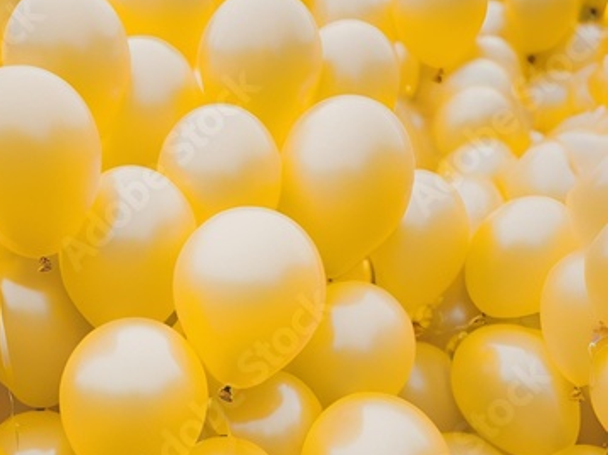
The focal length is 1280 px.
Comparing how far the yellow balloon at (28, 157) and the spot at (359, 61) are from the camera, the farther is the spot at (359, 61).
In camera coordinates, the spot at (248, 151) has a depth of 2.34 metres.
Looking through the camera, the pale yellow balloon at (248, 292) is about 2.12 metres away.
Measured in 3D, the distance from the spot at (168, 243) to the spot at (564, 350) is 0.76 metres.
The distance between the camera and the spot at (564, 350) comes out to 2.36 metres.
Going straight from the yellow balloon at (28, 157) to the pale yellow balloon at (248, 292) covers 0.44 metres.
